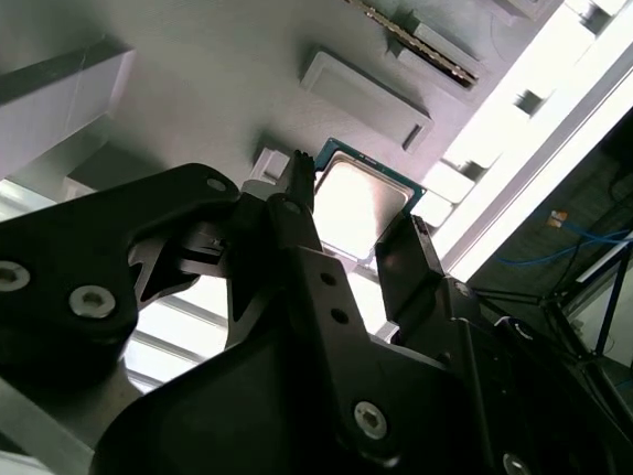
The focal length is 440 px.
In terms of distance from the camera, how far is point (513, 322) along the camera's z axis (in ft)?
0.370

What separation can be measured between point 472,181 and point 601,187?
1.134 meters

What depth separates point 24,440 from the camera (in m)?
0.062

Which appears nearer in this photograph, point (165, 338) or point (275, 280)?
point (275, 280)

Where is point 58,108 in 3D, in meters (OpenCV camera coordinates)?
(-0.088, -0.044, 0.149)

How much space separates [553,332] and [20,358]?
1.370 m

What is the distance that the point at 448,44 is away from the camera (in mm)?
158

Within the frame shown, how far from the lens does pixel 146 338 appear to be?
29.1 centimetres

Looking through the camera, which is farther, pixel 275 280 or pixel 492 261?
pixel 492 261

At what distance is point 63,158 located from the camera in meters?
0.217

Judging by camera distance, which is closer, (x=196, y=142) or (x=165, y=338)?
(x=196, y=142)

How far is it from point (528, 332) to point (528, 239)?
124.5 cm

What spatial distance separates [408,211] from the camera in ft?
0.494

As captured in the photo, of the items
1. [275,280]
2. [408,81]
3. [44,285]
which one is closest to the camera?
[44,285]

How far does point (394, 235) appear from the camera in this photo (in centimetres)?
15.5

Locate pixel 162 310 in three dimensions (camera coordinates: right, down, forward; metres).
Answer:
(-0.096, 0.046, 0.274)

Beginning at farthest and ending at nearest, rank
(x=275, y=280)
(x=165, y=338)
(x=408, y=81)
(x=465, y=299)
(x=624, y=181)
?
(x=624, y=181) → (x=165, y=338) → (x=408, y=81) → (x=465, y=299) → (x=275, y=280)

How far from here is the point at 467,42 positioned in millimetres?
179

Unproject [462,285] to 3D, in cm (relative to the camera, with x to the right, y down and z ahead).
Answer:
(4.1, 1.4, 12.3)

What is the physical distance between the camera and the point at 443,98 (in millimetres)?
192

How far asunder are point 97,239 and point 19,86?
0.083 meters

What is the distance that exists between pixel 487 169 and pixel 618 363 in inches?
57.94
